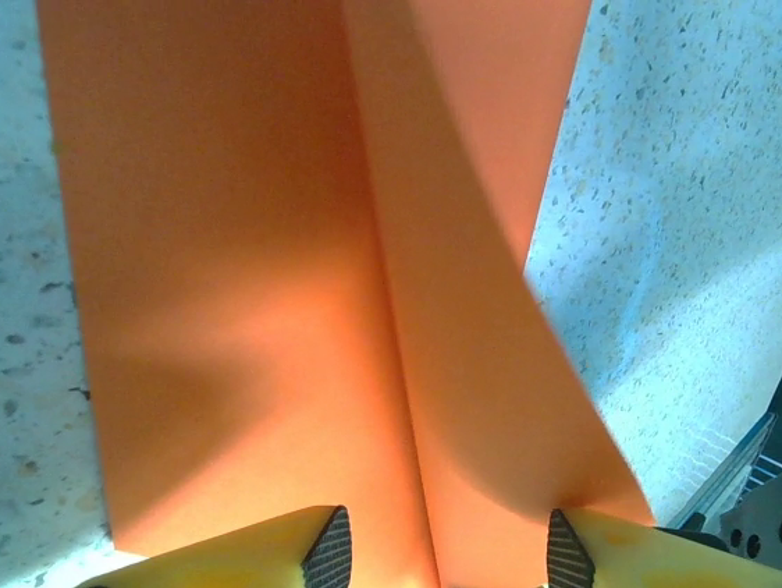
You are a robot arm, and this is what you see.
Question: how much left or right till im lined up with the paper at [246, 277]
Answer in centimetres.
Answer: 3.3 cm left

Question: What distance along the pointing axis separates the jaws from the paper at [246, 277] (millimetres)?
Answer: 15 mm

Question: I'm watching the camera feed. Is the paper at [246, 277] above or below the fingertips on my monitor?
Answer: above

